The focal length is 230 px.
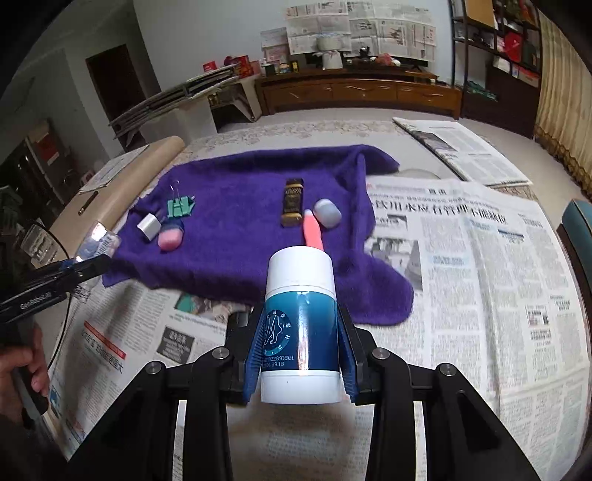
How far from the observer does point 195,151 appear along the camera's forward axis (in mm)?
484

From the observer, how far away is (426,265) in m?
0.192

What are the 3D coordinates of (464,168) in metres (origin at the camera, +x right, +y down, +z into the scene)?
(0.255, -0.132, 0.270)

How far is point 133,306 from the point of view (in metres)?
0.216

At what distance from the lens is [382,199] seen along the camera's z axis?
0.257 metres

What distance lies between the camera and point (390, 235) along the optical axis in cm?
22.1

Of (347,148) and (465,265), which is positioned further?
(347,148)

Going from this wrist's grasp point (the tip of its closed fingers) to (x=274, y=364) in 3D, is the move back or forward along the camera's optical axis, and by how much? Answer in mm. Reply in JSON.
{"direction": "back", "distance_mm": 46}

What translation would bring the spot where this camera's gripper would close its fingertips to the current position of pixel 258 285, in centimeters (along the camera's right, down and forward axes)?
(-3.4, -1.1, 4.2)

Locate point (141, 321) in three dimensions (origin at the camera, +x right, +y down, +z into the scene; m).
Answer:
(-0.178, 0.077, 0.202)

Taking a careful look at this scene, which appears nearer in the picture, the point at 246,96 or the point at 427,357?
the point at 427,357

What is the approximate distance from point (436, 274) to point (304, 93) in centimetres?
201.6

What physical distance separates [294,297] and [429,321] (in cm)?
13.2

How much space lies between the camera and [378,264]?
0.532 ft

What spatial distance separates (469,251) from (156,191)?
0.449 metres

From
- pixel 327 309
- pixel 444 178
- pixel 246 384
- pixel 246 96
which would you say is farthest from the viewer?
pixel 246 96

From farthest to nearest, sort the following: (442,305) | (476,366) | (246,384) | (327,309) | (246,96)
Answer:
1. (246,96)
2. (442,305)
3. (476,366)
4. (327,309)
5. (246,384)

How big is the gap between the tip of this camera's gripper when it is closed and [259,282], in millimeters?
54

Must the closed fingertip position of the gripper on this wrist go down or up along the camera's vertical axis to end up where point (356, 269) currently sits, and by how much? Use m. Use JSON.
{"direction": "up", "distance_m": 0.024}

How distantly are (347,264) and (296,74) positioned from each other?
2.025m

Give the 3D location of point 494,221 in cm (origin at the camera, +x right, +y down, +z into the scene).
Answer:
(24.0, -3.9, 20.4)

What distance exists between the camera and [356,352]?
0.248 feet

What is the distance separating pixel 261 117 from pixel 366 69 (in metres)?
1.057

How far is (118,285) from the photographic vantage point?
0.795ft

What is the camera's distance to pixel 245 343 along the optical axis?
3.05 inches

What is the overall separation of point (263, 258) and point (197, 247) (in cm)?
9.0

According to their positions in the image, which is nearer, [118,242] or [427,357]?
[427,357]
